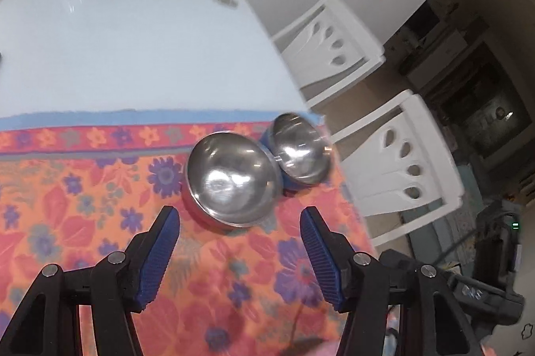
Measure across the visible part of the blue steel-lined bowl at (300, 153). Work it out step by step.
Actual span ≈ 11.7 cm
Opposite edges: (284, 113), (318, 183)
Apparent span = √((318 − 284)² + (183 − 113)²) = 78 px
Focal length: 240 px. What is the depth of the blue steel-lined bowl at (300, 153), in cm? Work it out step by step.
Depth = focal length × actual span / apparent span = 240 × 11.7 / 78 = 36.0 cm
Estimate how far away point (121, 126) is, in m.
0.313
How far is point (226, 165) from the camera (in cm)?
31.3
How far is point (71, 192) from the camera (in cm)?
23.9
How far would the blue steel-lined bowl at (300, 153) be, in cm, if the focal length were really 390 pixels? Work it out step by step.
Depth = focal length × actual span / apparent span = 390 × 11.7 / 78 = 58.5 cm
